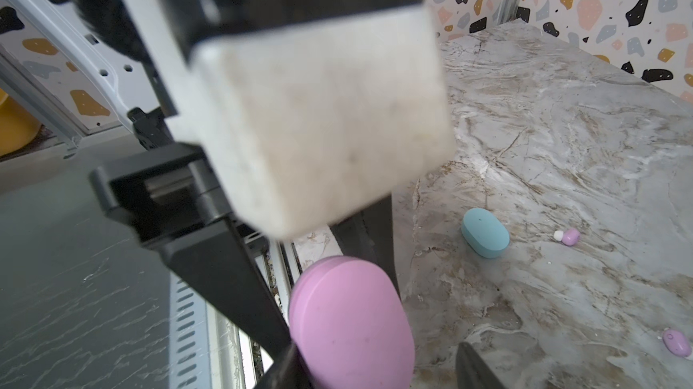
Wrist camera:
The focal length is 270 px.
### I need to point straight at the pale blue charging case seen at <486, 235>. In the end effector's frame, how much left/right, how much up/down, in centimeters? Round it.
The gripper should go 13 centimeters right and 8 centimeters down.

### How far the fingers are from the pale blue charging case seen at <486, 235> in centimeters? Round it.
The gap is 25 centimeters.

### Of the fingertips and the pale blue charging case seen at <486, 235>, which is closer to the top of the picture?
The pale blue charging case seen at <486, 235> is closer to the top edge than the fingertips.

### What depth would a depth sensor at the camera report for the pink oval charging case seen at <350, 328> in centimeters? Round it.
The depth is 9 centimeters.

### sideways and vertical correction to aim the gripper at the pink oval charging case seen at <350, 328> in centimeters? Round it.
Shift it 1 centimeter left and 1 centimeter up.

